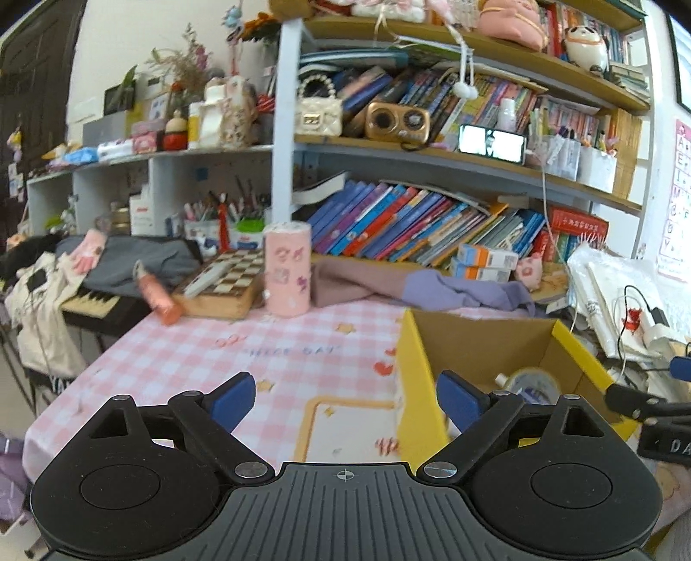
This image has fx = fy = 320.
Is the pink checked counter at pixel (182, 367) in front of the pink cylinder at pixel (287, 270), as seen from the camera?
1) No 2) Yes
2) Yes
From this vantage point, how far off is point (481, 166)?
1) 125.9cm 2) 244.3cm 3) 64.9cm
3) 64.9cm
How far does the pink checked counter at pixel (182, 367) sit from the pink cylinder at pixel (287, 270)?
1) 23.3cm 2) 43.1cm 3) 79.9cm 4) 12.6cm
1) 23.3cm
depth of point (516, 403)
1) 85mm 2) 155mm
1) 85mm
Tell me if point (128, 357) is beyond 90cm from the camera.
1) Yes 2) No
2) No
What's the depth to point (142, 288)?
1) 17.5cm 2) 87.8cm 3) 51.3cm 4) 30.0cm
3) 51.3cm
